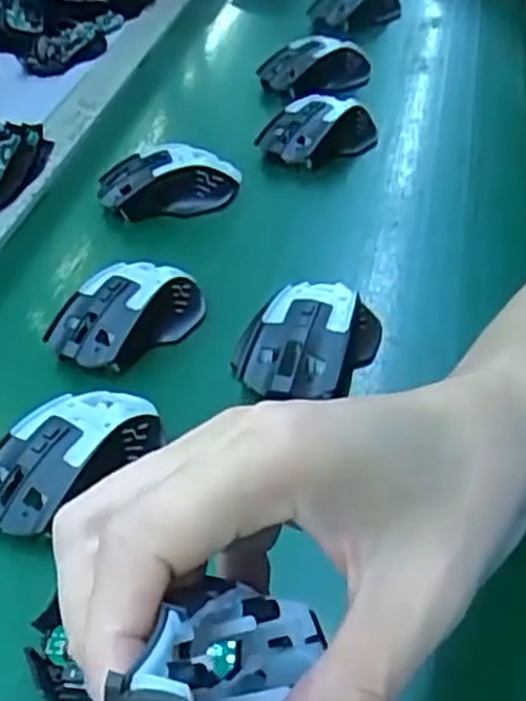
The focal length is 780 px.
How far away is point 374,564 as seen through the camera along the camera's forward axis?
169 millimetres

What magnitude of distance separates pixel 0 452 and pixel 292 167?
0.381m

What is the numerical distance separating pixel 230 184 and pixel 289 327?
220 mm

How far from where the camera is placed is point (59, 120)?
788 millimetres

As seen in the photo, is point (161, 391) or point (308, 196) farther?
point (308, 196)

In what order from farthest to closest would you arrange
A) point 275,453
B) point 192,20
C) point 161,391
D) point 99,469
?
point 192,20 > point 161,391 > point 99,469 > point 275,453

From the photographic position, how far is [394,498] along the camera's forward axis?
0.169 meters

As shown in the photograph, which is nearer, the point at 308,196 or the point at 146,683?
the point at 146,683

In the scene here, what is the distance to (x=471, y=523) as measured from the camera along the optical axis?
175mm

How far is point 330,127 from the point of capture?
0.676 m

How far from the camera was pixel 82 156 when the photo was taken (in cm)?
75.0

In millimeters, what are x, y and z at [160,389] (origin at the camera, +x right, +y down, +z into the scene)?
(-63, 24, 473)

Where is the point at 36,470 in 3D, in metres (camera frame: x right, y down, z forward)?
(-0.115, 0.061, 0.386)

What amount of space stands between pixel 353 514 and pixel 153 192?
487mm

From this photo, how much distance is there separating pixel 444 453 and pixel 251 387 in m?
0.291

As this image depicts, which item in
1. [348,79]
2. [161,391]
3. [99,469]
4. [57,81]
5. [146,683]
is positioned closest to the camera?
[146,683]

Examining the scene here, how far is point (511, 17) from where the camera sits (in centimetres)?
94.6

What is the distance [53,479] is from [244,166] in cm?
37.8

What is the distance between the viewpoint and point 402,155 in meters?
0.695

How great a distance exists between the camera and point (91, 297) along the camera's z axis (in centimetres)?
50.1

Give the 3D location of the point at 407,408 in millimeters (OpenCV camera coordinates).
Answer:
(33, 14, 181)

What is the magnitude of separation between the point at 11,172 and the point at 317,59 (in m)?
0.313
